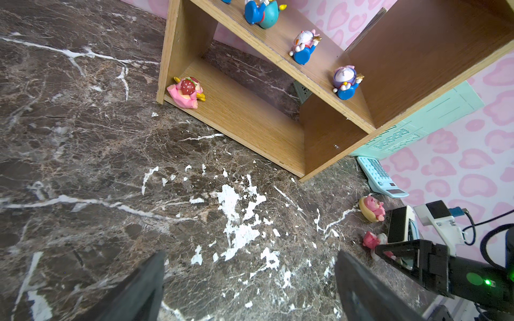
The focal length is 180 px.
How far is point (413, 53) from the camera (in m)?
0.271
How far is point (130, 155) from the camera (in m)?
0.248
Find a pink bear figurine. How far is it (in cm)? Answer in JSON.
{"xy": [373, 212], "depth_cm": 43.9}
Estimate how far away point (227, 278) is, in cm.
23.6
